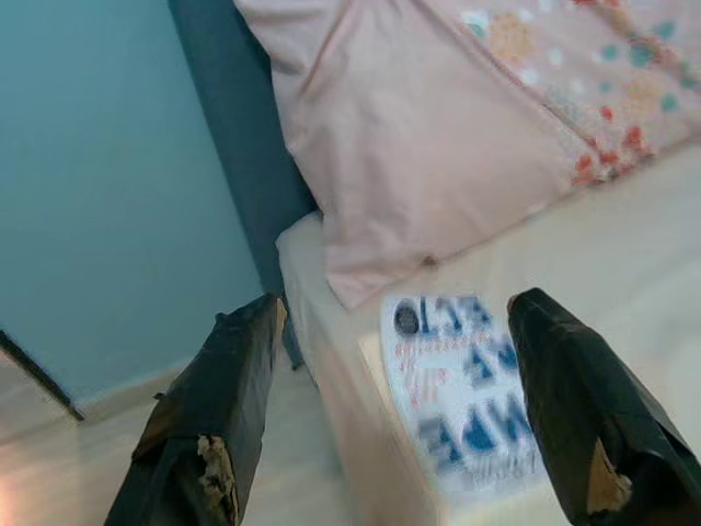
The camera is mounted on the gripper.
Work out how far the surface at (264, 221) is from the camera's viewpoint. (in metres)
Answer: 0.669 m.
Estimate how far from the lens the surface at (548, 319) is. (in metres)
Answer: 0.089 m.
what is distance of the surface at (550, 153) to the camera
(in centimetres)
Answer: 51.4 cm.
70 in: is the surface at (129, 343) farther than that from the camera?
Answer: No.
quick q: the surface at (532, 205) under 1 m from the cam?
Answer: Yes.
